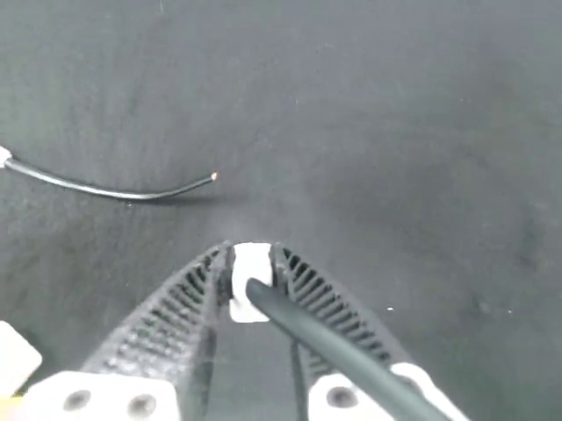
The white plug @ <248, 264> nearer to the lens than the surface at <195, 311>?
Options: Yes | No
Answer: No
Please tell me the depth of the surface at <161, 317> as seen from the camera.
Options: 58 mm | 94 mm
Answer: 94 mm
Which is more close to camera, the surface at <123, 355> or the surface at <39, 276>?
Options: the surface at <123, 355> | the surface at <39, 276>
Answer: the surface at <123, 355>
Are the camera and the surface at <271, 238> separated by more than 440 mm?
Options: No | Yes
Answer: No
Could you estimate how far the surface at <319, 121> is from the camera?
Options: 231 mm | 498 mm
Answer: 231 mm
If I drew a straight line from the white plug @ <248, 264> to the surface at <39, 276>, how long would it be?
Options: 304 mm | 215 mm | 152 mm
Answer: 152 mm
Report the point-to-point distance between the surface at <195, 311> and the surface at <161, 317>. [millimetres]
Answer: 8 mm.
